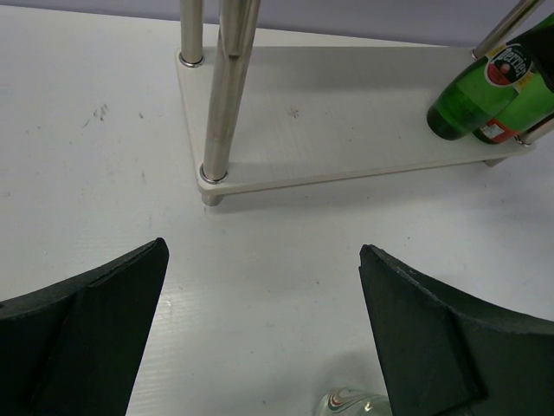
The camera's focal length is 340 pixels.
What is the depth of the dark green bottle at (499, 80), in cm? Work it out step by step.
Real size ≈ 5.9 cm
Edges: (481, 58), (514, 98)
Size in pixels = sqrt((514 - 481)^2 + (98 - 58)^2) = 52 px
Distance = focal length * real size / size in pixels = 340 * 5.9 / 52 = 38.6 cm
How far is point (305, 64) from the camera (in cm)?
45.3
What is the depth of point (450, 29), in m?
0.59
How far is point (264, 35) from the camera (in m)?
0.54
